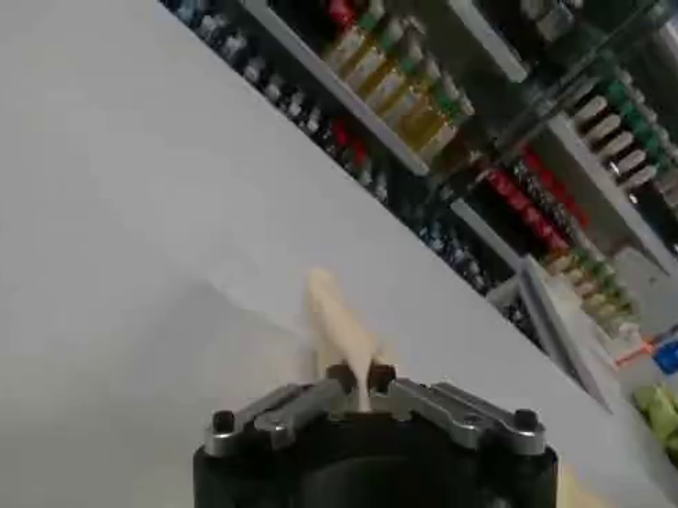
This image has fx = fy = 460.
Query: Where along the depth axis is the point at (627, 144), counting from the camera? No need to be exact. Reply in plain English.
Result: The camera is separated from the point at (627, 144) by 134 cm.
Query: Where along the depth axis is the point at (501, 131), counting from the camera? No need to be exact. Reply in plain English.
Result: The camera is separated from the point at (501, 131) by 119 cm.
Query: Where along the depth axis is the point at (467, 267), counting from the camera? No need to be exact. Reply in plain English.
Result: The camera is separated from the point at (467, 267) by 154 cm.
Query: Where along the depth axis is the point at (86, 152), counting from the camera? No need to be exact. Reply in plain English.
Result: The camera is separated from the point at (86, 152) by 26 cm.
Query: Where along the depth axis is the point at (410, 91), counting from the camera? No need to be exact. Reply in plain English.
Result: The camera is separated from the point at (410, 91) by 124 cm.
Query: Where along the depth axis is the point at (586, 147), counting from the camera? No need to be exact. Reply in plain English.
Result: The camera is separated from the point at (586, 147) by 132 cm.
